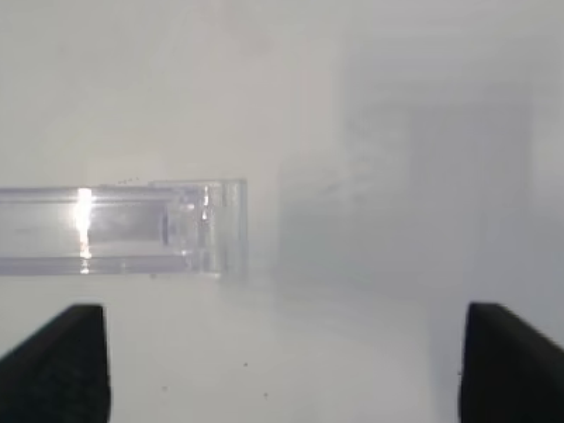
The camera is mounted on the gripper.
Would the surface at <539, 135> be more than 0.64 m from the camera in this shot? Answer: no
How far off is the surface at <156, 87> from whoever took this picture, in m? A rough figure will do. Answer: 0.27
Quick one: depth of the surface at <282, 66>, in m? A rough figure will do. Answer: 0.27
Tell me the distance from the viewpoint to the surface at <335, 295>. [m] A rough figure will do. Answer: 0.28
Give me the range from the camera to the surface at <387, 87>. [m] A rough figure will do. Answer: 0.27
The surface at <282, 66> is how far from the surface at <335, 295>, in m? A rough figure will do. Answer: 0.09
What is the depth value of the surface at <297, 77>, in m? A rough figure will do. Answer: 0.27
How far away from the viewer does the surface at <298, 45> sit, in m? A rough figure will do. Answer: 0.27
